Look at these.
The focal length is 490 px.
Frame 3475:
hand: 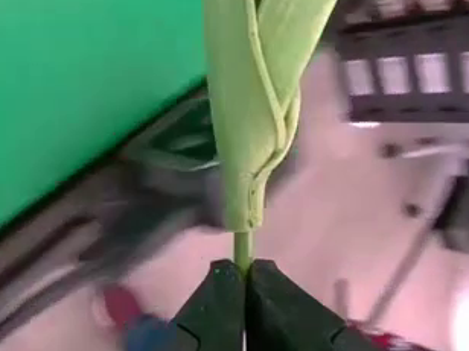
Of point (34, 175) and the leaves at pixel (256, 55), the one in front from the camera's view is the leaves at pixel (256, 55).
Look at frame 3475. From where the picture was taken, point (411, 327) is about 92.6 inches away.
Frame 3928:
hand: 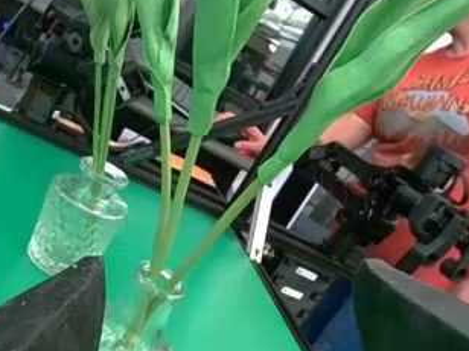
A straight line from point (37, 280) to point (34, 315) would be 14.7 inches long.
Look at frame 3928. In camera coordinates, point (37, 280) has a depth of 16.1 inches.
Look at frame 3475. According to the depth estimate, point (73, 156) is 6.7 inches from the camera.
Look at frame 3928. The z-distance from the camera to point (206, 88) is 7.5 inches.
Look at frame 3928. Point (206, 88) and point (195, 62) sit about 0.4 inches from each other.
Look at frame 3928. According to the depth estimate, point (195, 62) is 7.5 inches from the camera.
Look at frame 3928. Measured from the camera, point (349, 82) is 7.0 inches away.
